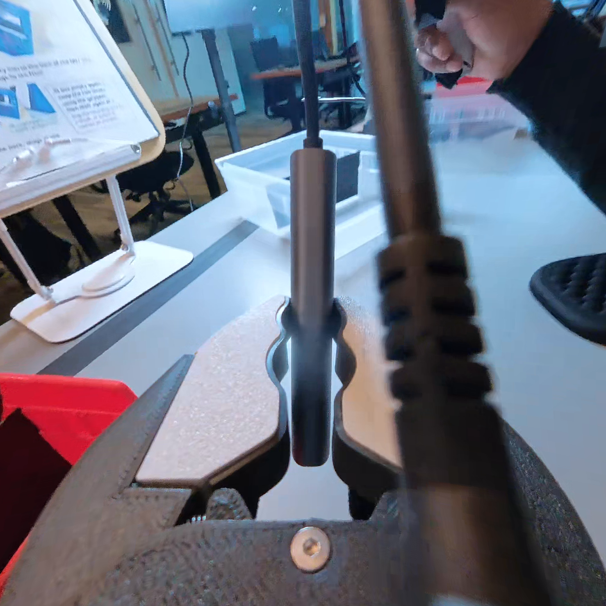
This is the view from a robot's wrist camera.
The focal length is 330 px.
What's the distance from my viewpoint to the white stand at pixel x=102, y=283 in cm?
49.2
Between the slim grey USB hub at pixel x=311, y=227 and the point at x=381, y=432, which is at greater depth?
slim grey USB hub at pixel x=311, y=227
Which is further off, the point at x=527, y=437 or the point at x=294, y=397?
point at x=527, y=437
